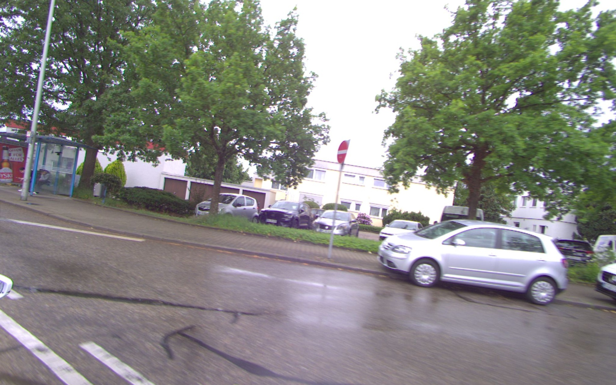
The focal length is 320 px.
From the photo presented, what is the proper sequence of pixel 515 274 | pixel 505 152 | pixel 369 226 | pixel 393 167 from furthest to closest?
1. pixel 369 226
2. pixel 393 167
3. pixel 505 152
4. pixel 515 274

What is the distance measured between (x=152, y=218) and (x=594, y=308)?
42.8 feet

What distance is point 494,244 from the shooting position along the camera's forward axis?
703cm

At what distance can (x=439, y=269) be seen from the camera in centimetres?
701

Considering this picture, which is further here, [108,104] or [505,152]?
[108,104]

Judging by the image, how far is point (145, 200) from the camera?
15.5 m

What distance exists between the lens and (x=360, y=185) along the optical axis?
32467 mm

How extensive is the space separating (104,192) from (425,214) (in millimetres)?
28139

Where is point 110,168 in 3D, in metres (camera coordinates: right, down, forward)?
(-18.71, -2.96, 29.81)

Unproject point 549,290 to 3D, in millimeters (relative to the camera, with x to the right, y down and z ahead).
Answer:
(5243, 1880, 6928)

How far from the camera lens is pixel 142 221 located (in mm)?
10140

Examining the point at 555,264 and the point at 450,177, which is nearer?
the point at 555,264

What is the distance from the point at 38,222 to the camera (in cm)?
788

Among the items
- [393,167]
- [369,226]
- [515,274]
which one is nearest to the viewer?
[515,274]

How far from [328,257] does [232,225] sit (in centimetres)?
425

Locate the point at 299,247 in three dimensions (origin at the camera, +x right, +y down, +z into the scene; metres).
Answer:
(-0.28, 1.31, 9.26)

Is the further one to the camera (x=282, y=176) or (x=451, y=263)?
(x=282, y=176)

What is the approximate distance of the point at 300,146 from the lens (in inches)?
507

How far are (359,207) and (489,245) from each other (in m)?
25.2

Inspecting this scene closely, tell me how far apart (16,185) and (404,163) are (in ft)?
61.9

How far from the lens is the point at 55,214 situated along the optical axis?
912cm

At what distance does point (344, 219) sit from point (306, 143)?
4.24 m

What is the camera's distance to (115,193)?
1606 cm
